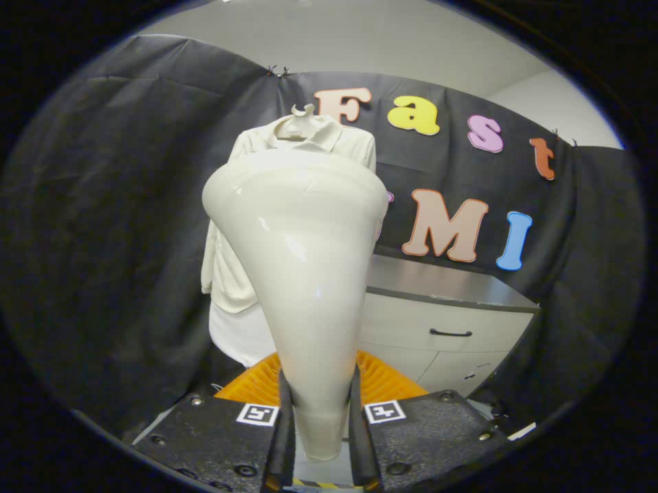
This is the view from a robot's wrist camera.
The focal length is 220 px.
camera-to-shirt @ <236, 274> minus camera-to-counter @ <449, 291>? Round it. Reply in plain English. Answer: Something like 3 in.
Tell which is farther away: the point at <212, 265> or the point at <506, 256>. Reply in plain English. Answer: Looks like the point at <506, 256>.
Okay, the point at <473, 250> versus the point at <286, 117>: which one's closer to the camera? Reply in plain English. Answer: The point at <286, 117>, I think.
